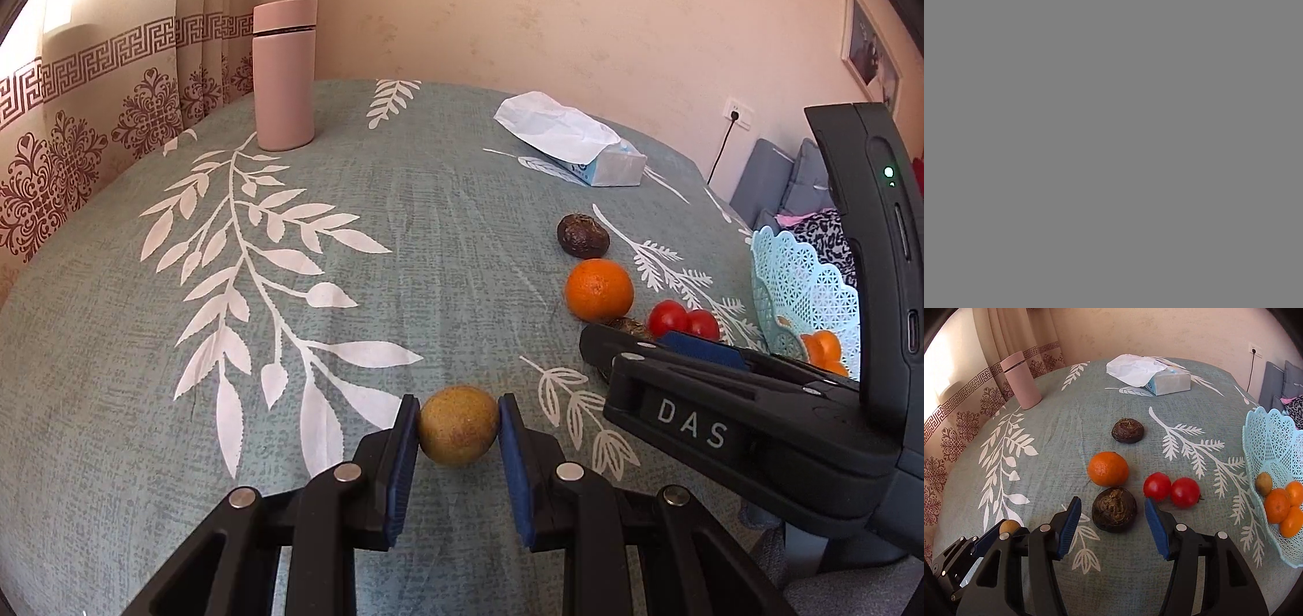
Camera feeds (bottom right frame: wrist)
**Question:** i need the depth for the dark wrinkled fruit located at (1114, 509)
(Unit: cm)
**Answer:** 11.2

**Question:** what depth is point (1084, 382) at
(Unit: cm)
**Answer:** 33.6

**Question:** Work out how far point (1061, 534) is from the camera's viewpoint. (Unit: cm)
**Answer:** 7.3

**Question:** what is distance of point (1116, 576) to the camera
(Unit: cm)
**Answer:** 9.6

**Question:** What's the distance from my viewpoint to point (1235, 476)? (Unit: cm)
**Answer:** 12.8

